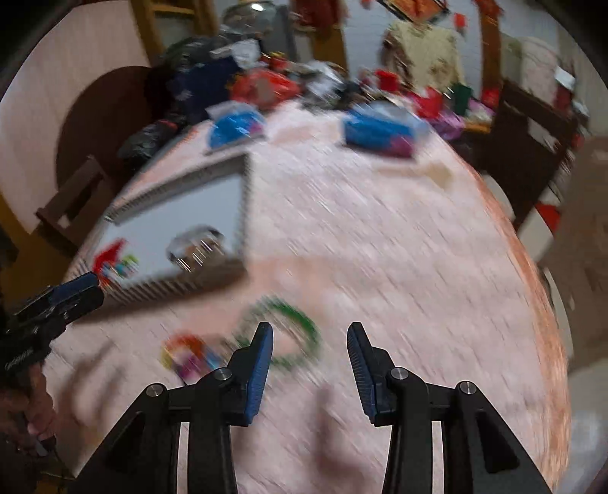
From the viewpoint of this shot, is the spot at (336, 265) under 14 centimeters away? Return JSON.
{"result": false}

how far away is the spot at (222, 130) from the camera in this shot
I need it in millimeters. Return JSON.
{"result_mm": 431}

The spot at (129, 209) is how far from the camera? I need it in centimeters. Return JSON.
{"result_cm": 35.2}

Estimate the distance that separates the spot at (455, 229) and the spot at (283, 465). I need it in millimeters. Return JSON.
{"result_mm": 267}

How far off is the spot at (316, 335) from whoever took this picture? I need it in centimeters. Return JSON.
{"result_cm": 17.6}

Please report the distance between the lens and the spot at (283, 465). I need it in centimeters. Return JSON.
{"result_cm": 11.8}

